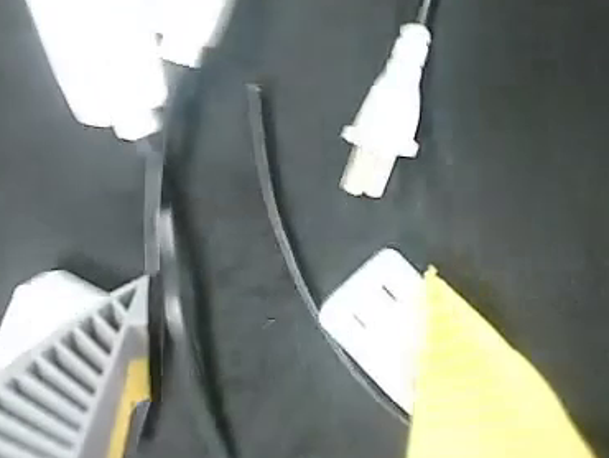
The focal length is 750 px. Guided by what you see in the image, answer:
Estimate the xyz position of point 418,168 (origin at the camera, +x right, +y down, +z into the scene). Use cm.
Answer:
(3.4, -1.8, 23.0)

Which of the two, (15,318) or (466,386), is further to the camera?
(15,318)

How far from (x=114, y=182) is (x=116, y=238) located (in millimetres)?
18

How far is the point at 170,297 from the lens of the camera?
23.8 cm

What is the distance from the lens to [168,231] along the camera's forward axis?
9.20 inches

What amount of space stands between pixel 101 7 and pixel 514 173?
128mm

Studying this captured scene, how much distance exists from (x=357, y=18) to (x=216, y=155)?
0.059m

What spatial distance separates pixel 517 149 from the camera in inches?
8.97

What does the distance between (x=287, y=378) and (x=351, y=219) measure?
0.179 ft

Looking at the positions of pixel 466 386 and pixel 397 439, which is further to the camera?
pixel 397 439

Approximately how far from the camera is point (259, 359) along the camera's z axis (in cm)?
24.2

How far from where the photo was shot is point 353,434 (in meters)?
0.245

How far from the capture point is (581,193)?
0.753ft

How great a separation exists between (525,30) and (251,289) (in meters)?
0.111

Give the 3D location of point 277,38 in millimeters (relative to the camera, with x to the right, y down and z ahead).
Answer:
(-8, -58, 226)

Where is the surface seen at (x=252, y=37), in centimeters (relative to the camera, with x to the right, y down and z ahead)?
(-1.6, -5.8, 22.6)

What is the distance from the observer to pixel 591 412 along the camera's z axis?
0.241 meters

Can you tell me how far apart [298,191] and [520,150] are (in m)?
0.065

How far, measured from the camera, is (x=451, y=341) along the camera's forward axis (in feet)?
0.380

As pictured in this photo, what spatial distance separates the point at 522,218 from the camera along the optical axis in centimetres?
23.1
